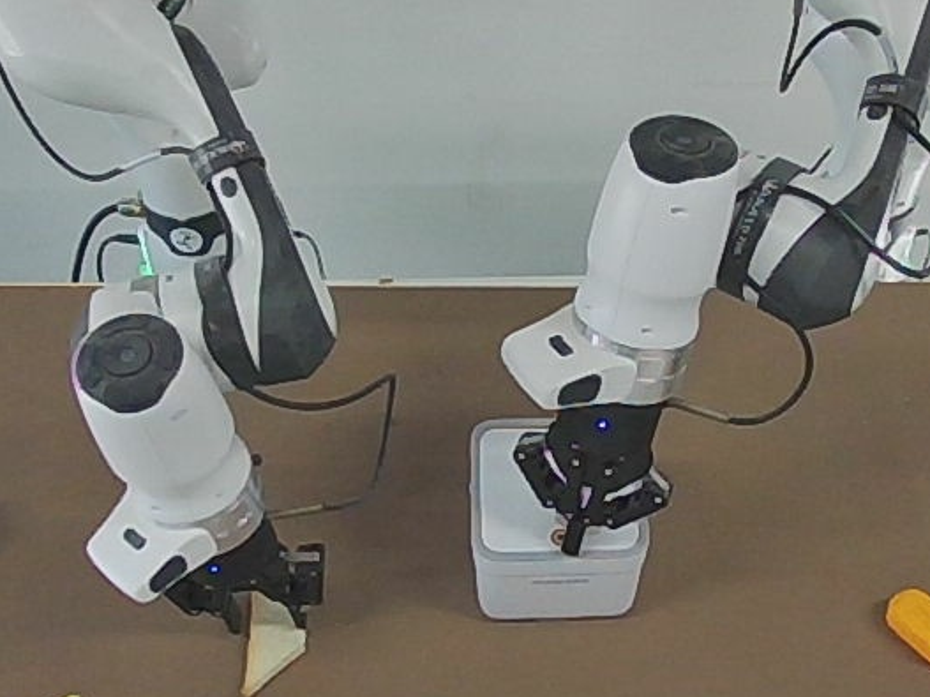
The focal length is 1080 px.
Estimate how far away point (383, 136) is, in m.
1.817
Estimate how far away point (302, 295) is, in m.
0.774
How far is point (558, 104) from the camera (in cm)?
177.4
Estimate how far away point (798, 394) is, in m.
1.164
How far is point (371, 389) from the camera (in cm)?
115.9
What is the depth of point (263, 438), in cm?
111.0
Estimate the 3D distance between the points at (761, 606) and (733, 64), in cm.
107.8
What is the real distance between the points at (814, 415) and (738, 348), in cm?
12.0
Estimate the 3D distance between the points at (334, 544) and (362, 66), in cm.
98.0
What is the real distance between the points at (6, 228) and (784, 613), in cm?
160.6
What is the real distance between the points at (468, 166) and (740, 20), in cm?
50.3
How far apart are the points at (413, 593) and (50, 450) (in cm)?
41.1
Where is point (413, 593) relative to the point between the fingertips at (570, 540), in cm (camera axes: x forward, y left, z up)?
10.2, 14.2, -5.4
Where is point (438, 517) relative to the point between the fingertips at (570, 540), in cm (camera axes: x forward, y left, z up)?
15.2, 12.4, 1.6
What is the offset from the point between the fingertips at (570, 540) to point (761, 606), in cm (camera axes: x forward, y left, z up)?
10.4, -18.1, -6.5
